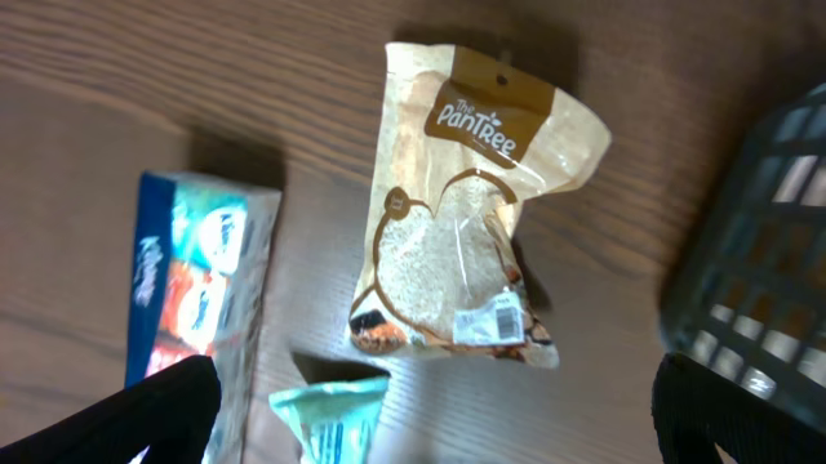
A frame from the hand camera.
The off-center distance of the teal packet @ (328,411) from the gripper centerline is 6.3cm to the left.
Aiming the tool tip at the cream snack bag @ (492,141) without moving forward requires 4.6cm to the right and 1.1cm up.
On the wrist cam picture, the teal packet @ (328,411) is away from where the fingers aim, vertically, by 18.0cm down.
The estimated depth of the cream snack bag @ (492,141) from the camera is 25.0cm.
